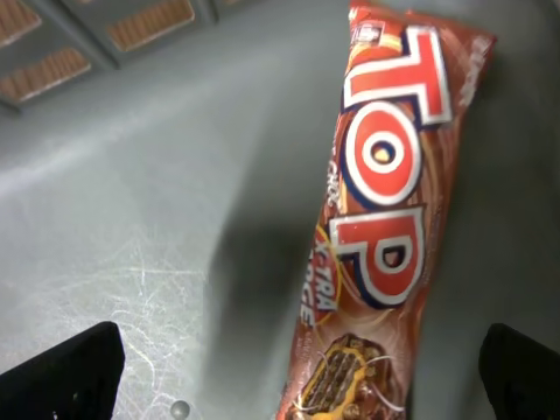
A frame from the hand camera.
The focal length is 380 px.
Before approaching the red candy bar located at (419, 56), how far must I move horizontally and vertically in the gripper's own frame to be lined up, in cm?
It's 3.8 cm right and 6.4 cm up in the gripper's frame.

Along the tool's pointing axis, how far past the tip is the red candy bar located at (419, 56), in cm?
5.4 cm along the approach axis.

